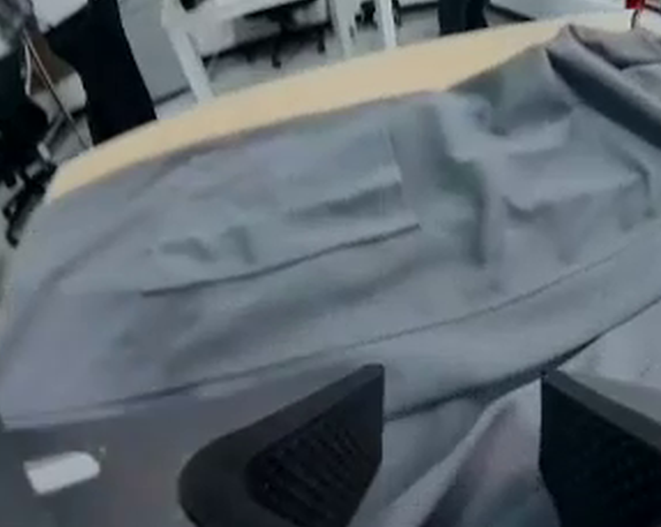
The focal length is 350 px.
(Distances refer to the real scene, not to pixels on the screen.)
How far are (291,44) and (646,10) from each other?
2.632 meters

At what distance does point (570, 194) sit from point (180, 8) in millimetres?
1216

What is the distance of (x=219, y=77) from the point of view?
2457mm

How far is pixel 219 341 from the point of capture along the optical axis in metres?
0.193

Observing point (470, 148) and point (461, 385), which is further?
point (470, 148)

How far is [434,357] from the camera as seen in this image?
0.147 m

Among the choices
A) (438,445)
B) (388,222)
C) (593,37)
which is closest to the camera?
(438,445)

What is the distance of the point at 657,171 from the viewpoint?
156mm

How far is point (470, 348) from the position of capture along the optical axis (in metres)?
0.145

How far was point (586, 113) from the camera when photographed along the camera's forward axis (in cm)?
21.9

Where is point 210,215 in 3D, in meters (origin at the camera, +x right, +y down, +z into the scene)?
(-0.085, -0.032, 0.256)

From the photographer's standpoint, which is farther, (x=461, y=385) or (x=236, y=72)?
(x=236, y=72)

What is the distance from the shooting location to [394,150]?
0.244 m

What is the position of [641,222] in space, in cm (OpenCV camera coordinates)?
(17.9, -1.9, 14.7)

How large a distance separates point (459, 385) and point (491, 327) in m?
0.031

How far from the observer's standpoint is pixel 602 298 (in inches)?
5.33

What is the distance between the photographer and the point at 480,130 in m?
0.237

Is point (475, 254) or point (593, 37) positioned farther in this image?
point (593, 37)

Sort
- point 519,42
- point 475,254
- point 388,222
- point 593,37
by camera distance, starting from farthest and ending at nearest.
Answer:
point 519,42 → point 593,37 → point 388,222 → point 475,254

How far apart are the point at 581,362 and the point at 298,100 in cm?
35.2

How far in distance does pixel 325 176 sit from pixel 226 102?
0.755 ft

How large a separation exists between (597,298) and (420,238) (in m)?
0.102

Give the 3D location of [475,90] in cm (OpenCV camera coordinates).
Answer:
(11.9, -15.2, 25.9)
